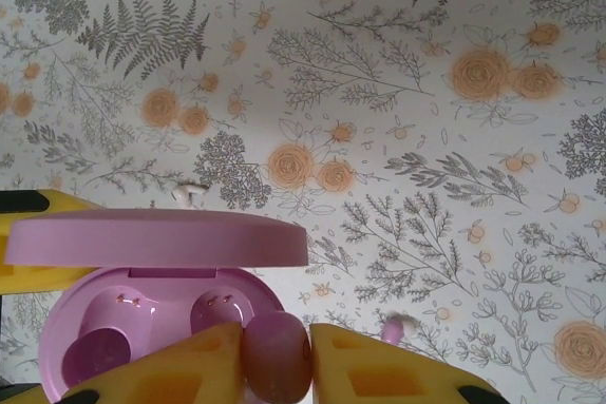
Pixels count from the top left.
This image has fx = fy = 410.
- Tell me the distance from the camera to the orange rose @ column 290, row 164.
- 36.9 cm.
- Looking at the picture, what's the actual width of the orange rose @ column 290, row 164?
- 4.1 cm.
